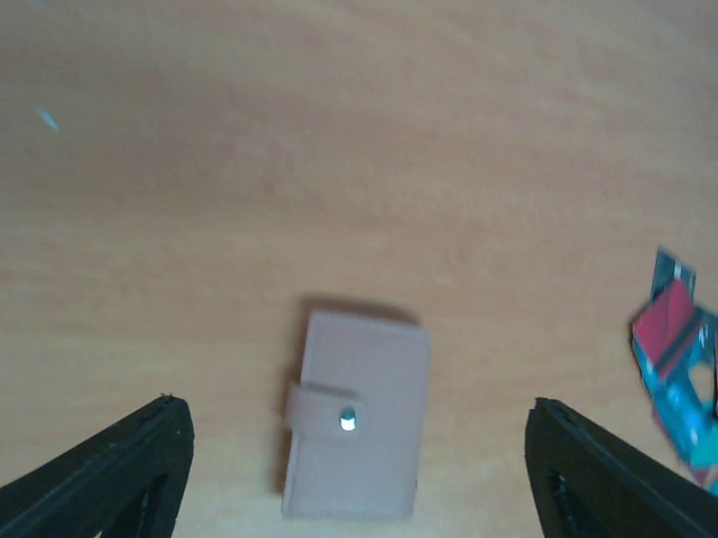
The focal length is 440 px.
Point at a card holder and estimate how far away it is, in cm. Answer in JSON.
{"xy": [357, 400], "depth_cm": 23.3}
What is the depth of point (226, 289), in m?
0.232
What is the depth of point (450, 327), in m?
0.287
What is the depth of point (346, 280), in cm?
26.1
